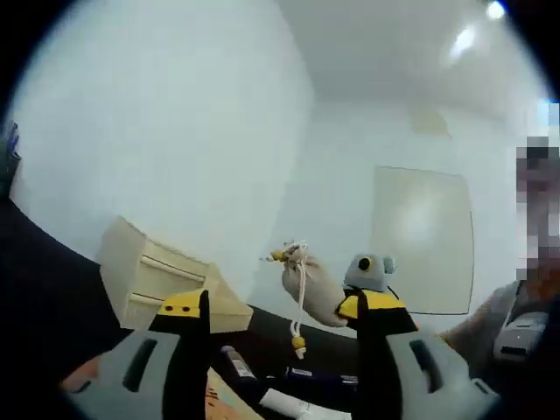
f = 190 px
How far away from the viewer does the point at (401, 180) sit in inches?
roughly 33.9 inches
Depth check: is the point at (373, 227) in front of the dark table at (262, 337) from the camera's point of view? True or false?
false
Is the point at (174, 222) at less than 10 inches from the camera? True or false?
false
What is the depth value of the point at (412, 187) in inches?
roughly 32.1 inches
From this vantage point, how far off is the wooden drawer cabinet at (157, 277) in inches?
roughly 8.1 inches
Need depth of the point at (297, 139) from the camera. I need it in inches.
roughly 46.7 inches
